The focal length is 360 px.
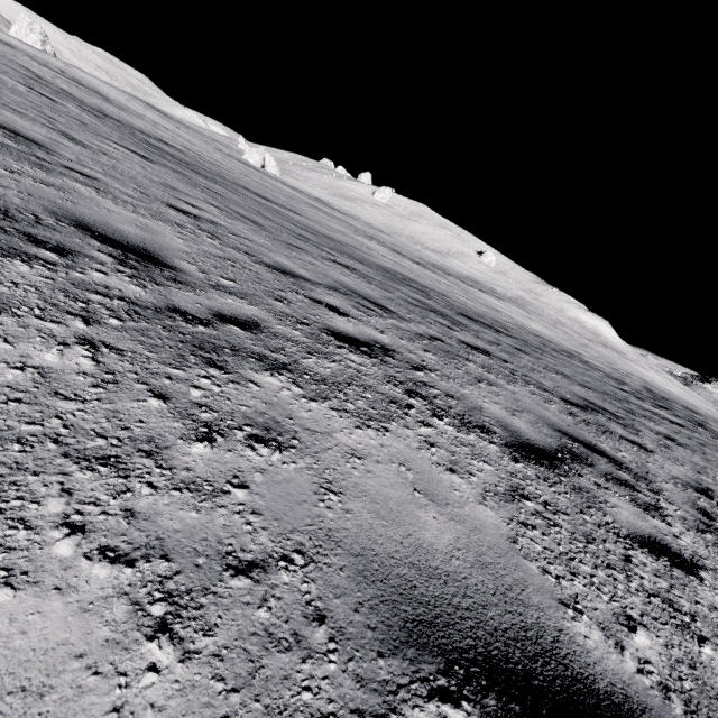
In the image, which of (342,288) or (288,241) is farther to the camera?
(288,241)

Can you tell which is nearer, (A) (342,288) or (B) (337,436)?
(B) (337,436)

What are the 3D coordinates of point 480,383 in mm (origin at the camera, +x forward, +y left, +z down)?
(4980, -1689, 335)

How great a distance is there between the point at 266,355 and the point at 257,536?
156cm

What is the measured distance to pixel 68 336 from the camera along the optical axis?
5.99ft

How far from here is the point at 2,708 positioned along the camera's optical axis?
0.73 m

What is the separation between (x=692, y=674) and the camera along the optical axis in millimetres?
1768

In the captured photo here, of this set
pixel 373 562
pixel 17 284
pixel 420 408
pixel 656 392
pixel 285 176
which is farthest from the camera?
pixel 285 176

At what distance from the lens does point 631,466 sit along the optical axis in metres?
4.76

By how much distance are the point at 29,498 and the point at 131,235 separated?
337cm

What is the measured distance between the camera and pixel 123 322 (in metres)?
2.17

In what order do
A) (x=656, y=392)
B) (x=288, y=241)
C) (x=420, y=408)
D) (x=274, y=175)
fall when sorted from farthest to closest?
(x=274, y=175) → (x=656, y=392) → (x=288, y=241) → (x=420, y=408)

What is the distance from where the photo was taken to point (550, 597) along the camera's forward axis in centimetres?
178

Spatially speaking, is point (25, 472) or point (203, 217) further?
point (203, 217)

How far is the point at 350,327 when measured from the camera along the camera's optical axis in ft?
14.6

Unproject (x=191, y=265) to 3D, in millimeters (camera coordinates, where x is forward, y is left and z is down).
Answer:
(3715, 1736, -969)

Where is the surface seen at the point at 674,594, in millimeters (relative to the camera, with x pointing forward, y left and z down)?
(2373, -2088, 1554)

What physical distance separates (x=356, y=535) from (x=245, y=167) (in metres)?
41.8

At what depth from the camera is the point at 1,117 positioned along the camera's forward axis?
5766mm

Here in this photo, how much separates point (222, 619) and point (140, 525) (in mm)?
401

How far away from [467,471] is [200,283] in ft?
9.33

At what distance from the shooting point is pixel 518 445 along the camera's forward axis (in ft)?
11.4

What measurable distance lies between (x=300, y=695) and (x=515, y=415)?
156 inches
